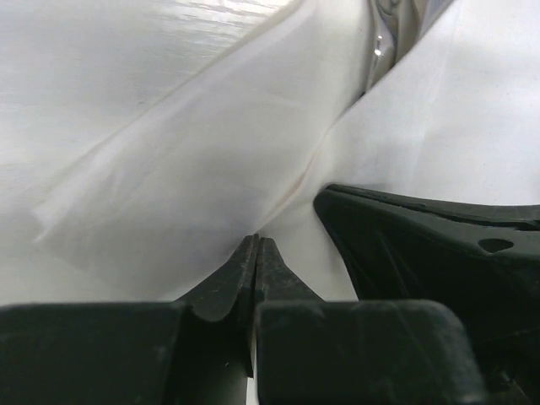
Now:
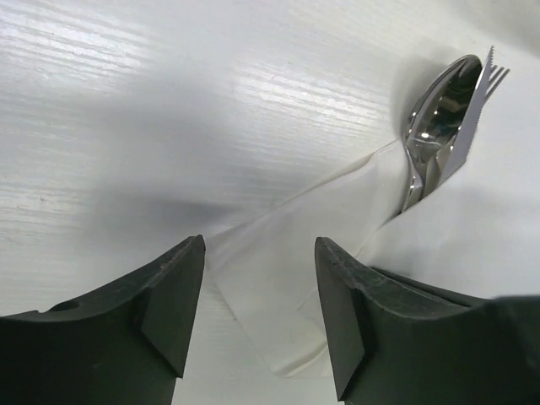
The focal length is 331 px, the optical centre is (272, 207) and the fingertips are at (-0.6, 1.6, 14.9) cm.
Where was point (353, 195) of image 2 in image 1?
[288, 69]
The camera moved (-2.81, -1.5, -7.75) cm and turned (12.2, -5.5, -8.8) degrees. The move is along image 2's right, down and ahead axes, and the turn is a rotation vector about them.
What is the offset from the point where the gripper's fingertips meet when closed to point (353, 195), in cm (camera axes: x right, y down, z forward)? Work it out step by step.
Match in image 1: (288, 69)
Lens distortion: small
Corrected for the turn = (288, 69) rotated by (-12.2, 5.5, 8.8) degrees = (333, 151)
Disparity in y = 151 - 195 = -44 px
Pixels from centre = 151 - 207 = -56 px
Depth = (focal length * move down - pixels from centre * move ahead) / disparity = (331 * (-1.5) - (-56) * (-7.75)) / (-44) = (-496.5 - 434) / (-44) = -930.5 / (-44) = 21.1 cm
Right of the camera = (x - centre x) * depth / focal length = (353 - 272) * 21.1 / 331 = 5.2 cm
Down from the camera = (y - centre y) * depth / focal length = (195 - 207) * 21.1 / 331 = -0.8 cm
From the fingertips = (right, down, depth) - fingertips = (5.2, -0.8, 21.1) - (-0.6, 1.6, 14.9) = (5.8, -2.4, 6.2) cm
Between the fingers? no
